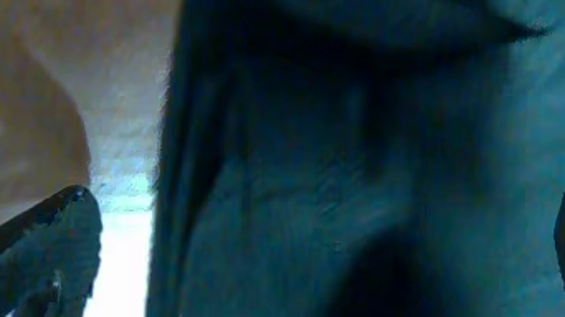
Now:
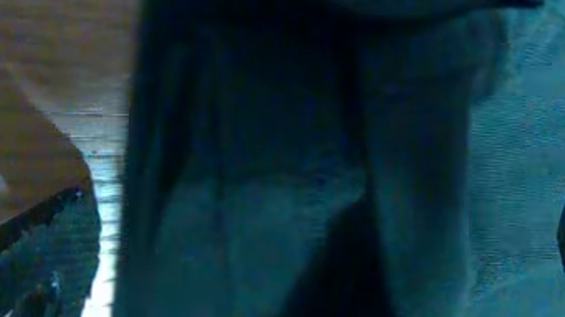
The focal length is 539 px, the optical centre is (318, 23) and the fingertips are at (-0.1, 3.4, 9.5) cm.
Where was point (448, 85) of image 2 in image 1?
[460, 109]
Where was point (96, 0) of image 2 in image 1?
[135, 30]
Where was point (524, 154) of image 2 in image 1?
[531, 172]
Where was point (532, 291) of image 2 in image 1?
[542, 299]
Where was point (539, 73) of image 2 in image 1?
[545, 97]
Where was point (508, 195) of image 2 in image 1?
[518, 211]
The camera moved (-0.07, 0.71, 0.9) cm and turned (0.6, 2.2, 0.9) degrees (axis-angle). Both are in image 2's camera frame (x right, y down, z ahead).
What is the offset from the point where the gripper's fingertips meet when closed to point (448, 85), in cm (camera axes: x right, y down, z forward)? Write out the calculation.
Match in image 1: (460, 109)
Lens distortion: small
With the camera's turn undone = (460, 109) rotated by (-0.6, -2.2, -0.9) degrees = (440, 112)
Parallax in y = 112 - 85 = 27 px
Pixels from centre = 112 - 23 = 89 px
Depth = (focal length * move down - pixels from centre * move ahead) / parallax = (539 * 0.71 - 89 * 0.9) / 27 = (382.69 - 80.1) / 27 = 302.59 / 27 = 11.2 cm
Right of the camera = (x - centre x) * depth / focal length = (448 - 318) * 11.2 / 539 = 2.7 cm
Down from the camera = (y - centre y) * depth / focal length = (85 - 23) * 11.2 / 539 = 1.3 cm
From the fingertips = (right, down, depth) - fingertips = (2.7, 1.3, 11.2) - (-0.1, 3.4, 9.5) = (2.8, -2.1, 1.7) cm
Between the fingers? no
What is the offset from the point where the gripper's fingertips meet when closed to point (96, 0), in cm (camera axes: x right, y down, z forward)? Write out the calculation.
Match in image 1: (135, 30)
Lens distortion: small
With the camera's turn undone = (135, 30) rotated by (-0.6, -2.2, -0.9) degrees = (112, 39)
Parallax in y = 39 - 0 = 39 px
Pixels from centre = 39 - 23 = 16 px
Depth = (focal length * move down - pixels from centre * move ahead) / parallax = (539 * 0.71 - 16 * 0.9) / 39 = (382.69 - 14.4) / 39 = 368.29 / 39 = 9.4 cm
Right of the camera = (x - centre x) * depth / focal length = (96 - 318) * 9.4 / 539 = -3.9 cm
Down from the camera = (y - centre y) * depth / focal length = (0 - 23) * 9.4 / 539 = -0.4 cm
From the fingertips = (right, down, depth) - fingertips = (-3.9, -0.4, 9.4) - (-0.1, 3.4, 9.5) = (-3.8, -3.8, -0.1) cm
Between the fingers? no
